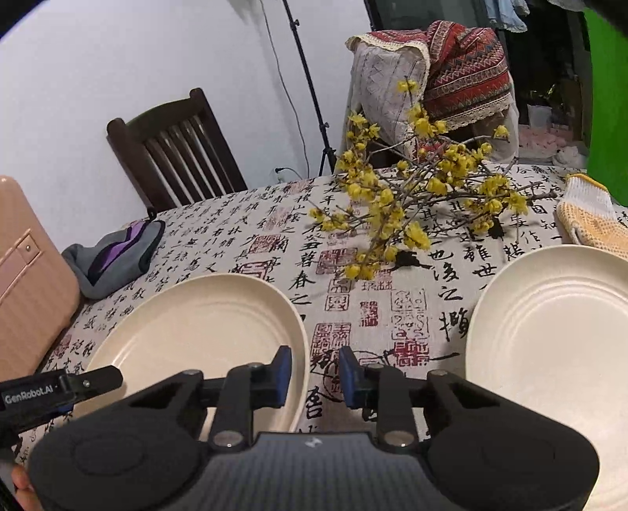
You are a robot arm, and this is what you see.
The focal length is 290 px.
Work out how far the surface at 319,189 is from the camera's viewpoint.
Roughly 0.392 meters.
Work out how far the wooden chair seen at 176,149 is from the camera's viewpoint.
Roughly 0.702 meters.
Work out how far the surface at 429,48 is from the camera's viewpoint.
Roughly 0.532 meters.
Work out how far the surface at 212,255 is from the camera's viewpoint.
Roughly 0.329 meters.
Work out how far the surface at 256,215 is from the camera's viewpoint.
Roughly 0.378 meters.
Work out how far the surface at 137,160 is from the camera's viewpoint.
Roughly 0.562 meters.
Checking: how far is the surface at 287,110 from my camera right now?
Roughly 1.433 meters.
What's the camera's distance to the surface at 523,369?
Roughly 0.139 meters.
